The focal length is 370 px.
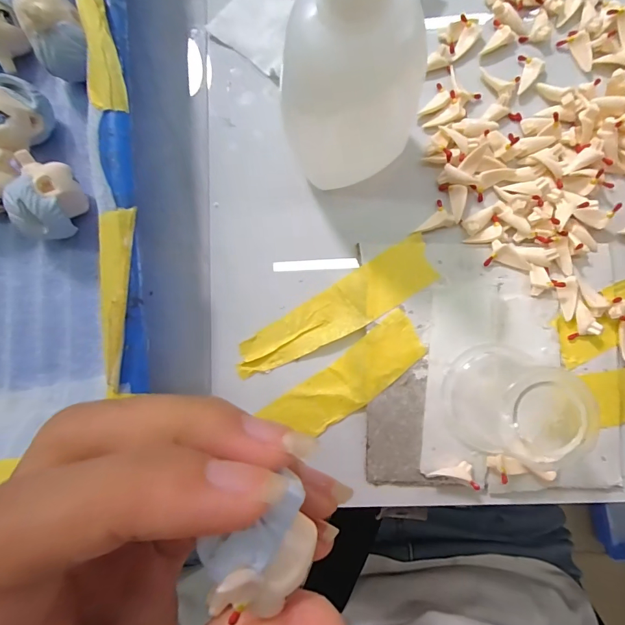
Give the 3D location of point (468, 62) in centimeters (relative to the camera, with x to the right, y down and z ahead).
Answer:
(6.3, -10.0, 14.7)

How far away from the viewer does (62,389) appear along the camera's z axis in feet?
0.482

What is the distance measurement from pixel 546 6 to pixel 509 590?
33.3 centimetres

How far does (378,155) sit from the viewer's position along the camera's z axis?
0.435 ft

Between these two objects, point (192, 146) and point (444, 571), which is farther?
point (444, 571)

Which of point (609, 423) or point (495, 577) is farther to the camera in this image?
point (495, 577)

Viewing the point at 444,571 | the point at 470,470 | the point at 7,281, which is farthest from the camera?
the point at 444,571

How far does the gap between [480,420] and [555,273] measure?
6.2cm

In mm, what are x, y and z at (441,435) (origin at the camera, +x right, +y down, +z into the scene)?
(47, 44, 132)

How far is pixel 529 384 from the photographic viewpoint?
0.130m

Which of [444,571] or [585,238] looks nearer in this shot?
[585,238]

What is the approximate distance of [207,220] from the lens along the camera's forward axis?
0.493ft

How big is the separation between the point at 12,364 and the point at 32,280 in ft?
0.110

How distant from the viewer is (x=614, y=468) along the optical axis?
0.427ft

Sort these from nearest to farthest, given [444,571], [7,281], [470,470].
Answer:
[470,470]
[7,281]
[444,571]

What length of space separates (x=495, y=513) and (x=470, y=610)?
0.228 ft

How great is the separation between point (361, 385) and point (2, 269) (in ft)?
0.483

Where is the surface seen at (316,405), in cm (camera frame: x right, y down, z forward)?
(0.2, 3.6, 14.2)

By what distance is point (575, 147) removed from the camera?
5.44 inches

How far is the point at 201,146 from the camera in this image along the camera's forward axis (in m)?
0.153

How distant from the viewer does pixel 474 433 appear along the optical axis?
131mm

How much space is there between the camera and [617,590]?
0.809m

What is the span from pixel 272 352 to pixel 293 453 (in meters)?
0.068
